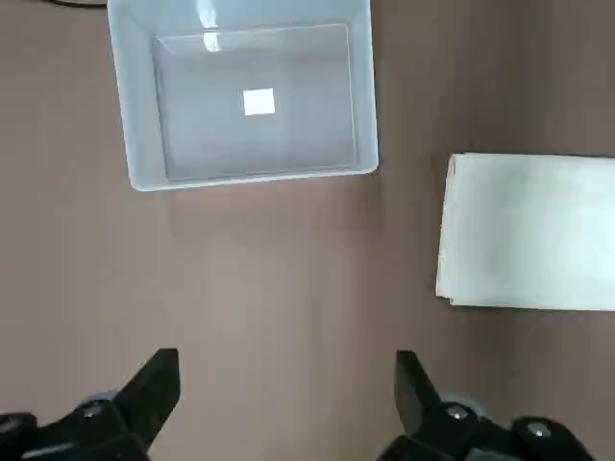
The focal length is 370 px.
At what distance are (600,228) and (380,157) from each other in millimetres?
365

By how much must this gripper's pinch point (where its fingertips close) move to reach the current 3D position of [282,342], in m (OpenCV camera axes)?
(-0.037, 0.126, 0.460)

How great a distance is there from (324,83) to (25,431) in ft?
1.833

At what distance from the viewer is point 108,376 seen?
62.1 centimetres

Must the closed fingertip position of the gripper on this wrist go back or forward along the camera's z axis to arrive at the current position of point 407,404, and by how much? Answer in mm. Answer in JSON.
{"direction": "back", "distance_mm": 36}

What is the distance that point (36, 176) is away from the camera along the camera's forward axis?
579 millimetres

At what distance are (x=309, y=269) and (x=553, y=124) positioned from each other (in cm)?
44.3

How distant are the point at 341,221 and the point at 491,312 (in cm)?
29.2

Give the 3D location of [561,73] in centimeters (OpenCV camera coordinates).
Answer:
(38.7, -24.9, 56.6)

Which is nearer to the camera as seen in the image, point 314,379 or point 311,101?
point 311,101

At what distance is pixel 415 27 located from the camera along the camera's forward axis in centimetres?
55.7

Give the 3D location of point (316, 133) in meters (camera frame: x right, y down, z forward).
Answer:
(0.012, -0.157, 0.576)

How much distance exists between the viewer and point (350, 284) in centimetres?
60.5

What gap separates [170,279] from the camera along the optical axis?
60.2 centimetres

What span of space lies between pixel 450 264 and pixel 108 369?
0.590m

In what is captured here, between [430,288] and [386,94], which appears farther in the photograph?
[430,288]

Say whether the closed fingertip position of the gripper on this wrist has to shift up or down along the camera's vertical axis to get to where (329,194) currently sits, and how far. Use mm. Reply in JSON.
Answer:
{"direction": "up", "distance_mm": 116}

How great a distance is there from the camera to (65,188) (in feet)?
1.912

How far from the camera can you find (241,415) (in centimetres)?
63.1

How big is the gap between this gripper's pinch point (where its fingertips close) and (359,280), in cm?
45.8

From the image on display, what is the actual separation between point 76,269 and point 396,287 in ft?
1.704

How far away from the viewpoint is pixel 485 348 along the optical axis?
61.9cm

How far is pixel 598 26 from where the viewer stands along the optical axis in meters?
0.557

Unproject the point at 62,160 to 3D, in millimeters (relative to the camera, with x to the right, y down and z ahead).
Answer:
(-384, -117, 577)
